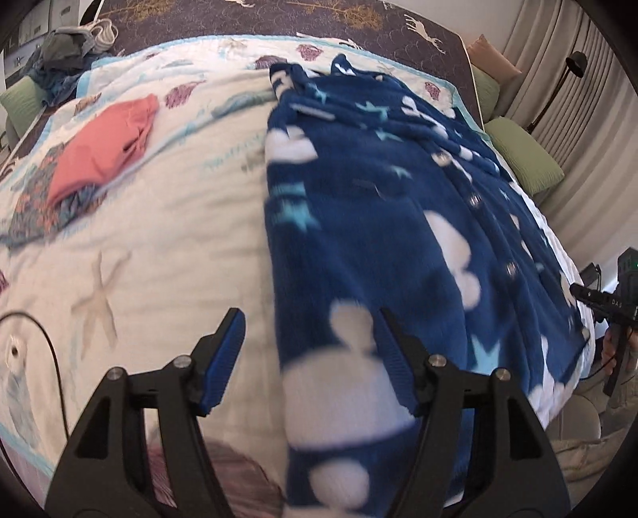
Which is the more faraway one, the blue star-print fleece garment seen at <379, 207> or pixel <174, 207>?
pixel <174, 207>
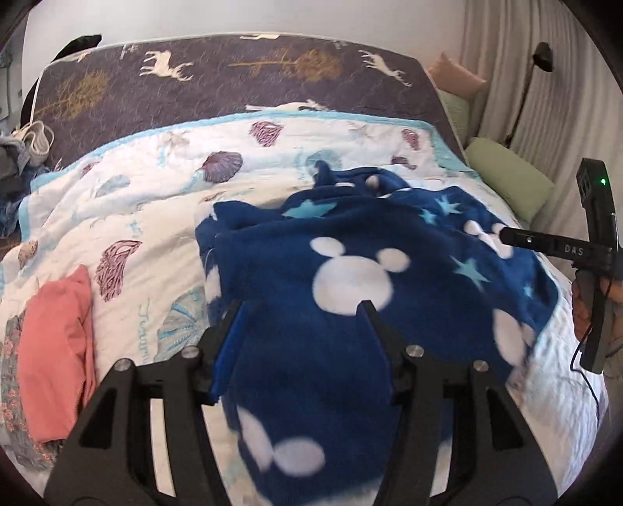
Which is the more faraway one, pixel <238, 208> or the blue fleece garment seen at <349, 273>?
pixel <238, 208>
